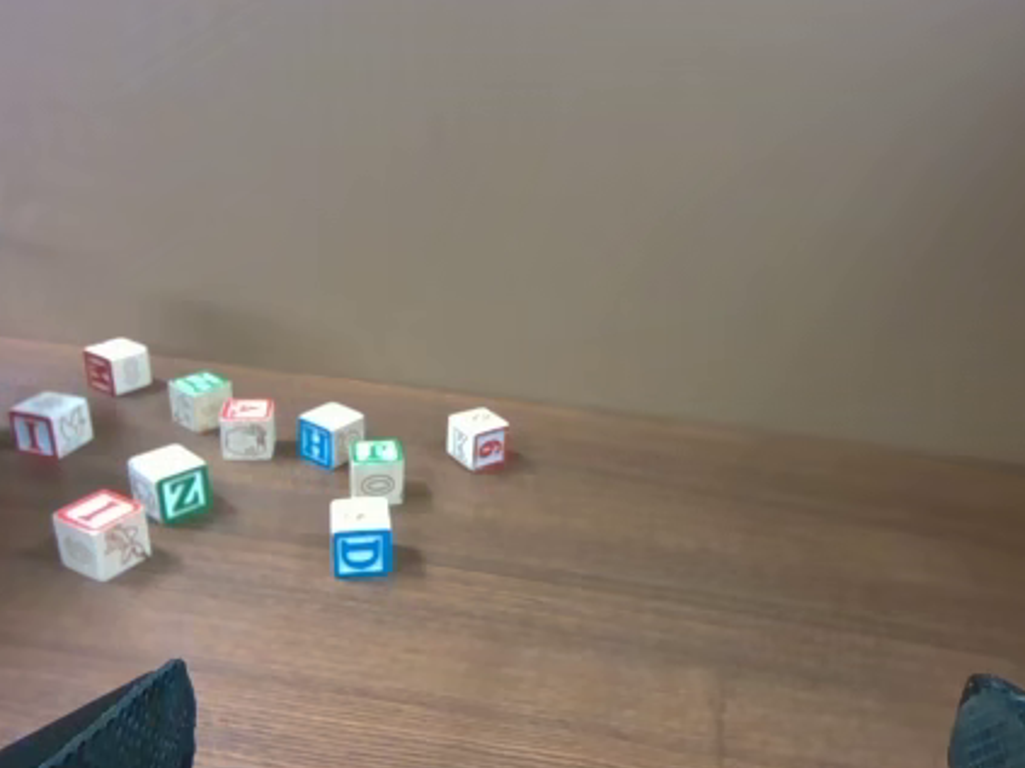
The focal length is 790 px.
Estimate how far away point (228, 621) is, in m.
0.366
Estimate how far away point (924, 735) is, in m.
0.343
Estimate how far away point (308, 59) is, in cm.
53.3
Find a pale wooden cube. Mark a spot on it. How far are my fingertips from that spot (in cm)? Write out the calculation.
Where the fingertips would meet: at (572, 712), depth ≈ 9.5 cm
Pale wooden cube: at (115, 357), depth ≈ 54.5 cm
Ahead = object depth - fingertip depth = 54.5 - 9.5 = 45.0 cm
Right of the fingertips ≈ -32.0 cm
Down from the fingertips ≈ -8.1 cm
Straight-line distance = √(ahead² + right² + down²) = √(45.0² + (-32.0)² + (-8.1)²) = 55.8 cm
